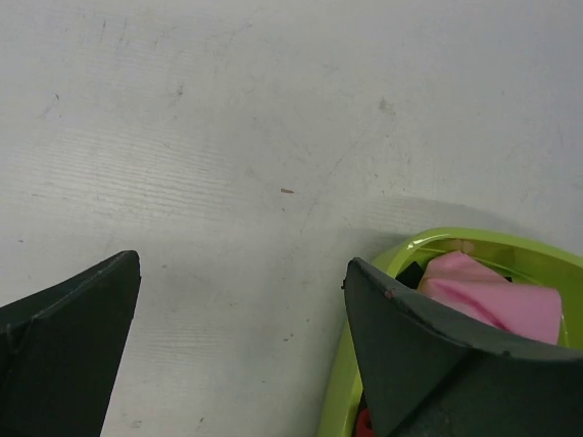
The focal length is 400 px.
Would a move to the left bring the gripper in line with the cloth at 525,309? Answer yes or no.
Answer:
no
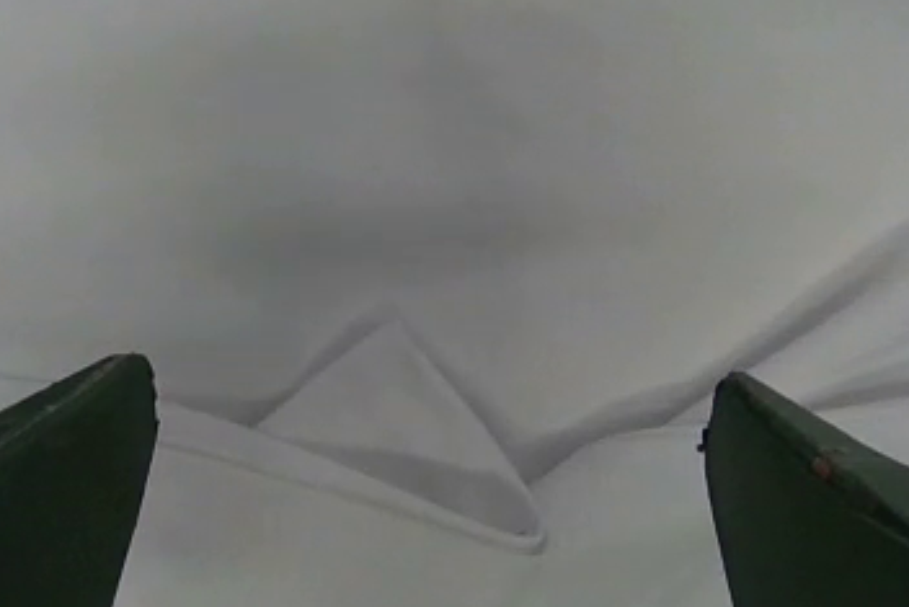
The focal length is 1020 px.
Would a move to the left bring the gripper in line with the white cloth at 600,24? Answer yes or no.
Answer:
no
